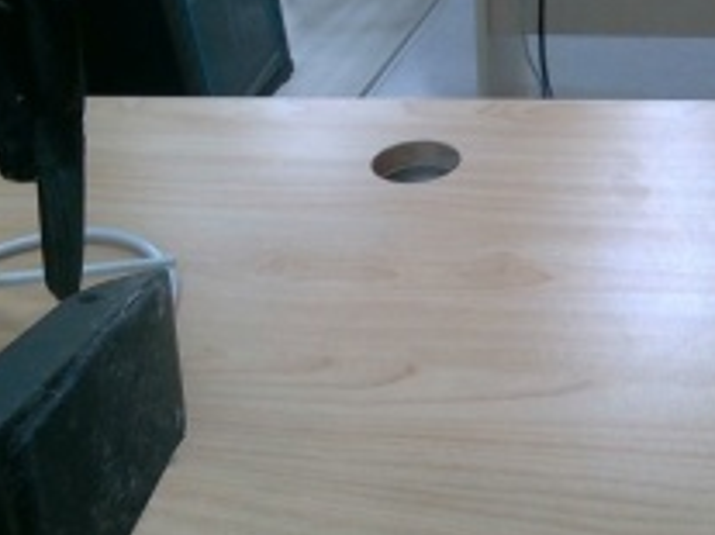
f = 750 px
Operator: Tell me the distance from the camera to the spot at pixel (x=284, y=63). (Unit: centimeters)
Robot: 218.1 cm
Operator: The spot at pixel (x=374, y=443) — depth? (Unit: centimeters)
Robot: 25.5 cm
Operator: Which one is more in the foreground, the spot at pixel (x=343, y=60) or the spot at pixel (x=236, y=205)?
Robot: the spot at pixel (x=236, y=205)
